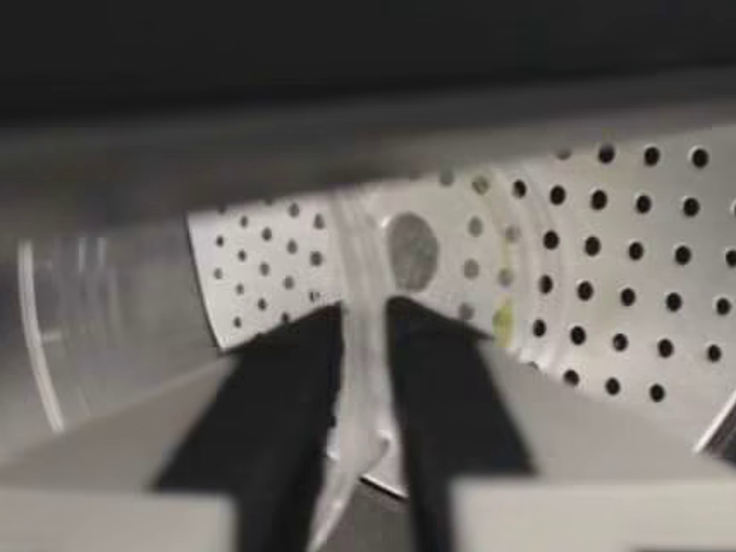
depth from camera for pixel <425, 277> approx. 23.9 centimetres
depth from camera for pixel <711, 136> approx. 19.1 centimetres
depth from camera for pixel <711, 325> approx. 19.5 centimetres
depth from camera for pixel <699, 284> approx. 19.5 centimetres
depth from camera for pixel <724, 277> approx. 19.2 centimetres
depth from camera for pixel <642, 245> approx. 20.3 centimetres
